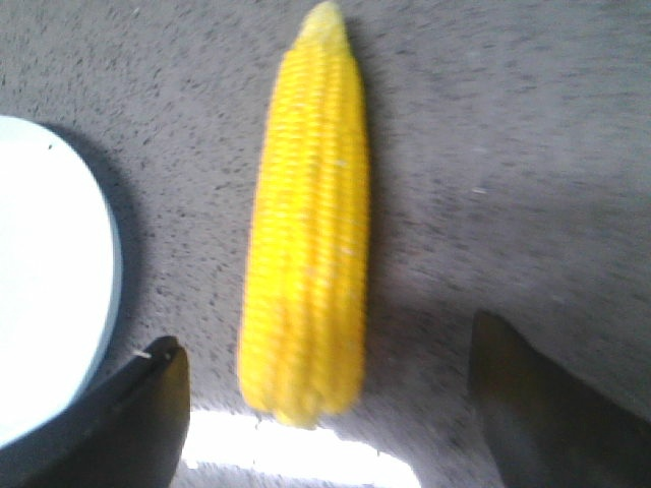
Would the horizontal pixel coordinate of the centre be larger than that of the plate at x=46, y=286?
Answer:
yes
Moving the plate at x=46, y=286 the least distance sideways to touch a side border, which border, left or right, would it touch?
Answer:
left
